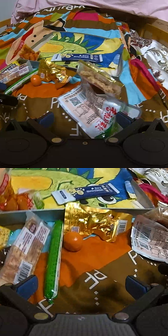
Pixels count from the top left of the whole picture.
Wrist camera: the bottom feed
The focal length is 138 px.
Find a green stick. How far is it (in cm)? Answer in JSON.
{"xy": [53, 257], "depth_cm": 18.0}
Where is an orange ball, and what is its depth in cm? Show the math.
Pixel: (72, 241)
Edges: (72, 252), (73, 231)
Apparent span = √((73 − 72)² + (252 − 231)²) = 21 px
True span ≈ 3.3 cm
Depth = focal length × true span / apparent span = 138 × 3.3 / 21 = 21.7 cm
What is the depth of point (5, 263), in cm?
13.6
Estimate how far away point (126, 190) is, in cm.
36.6
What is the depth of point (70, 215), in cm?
22.4
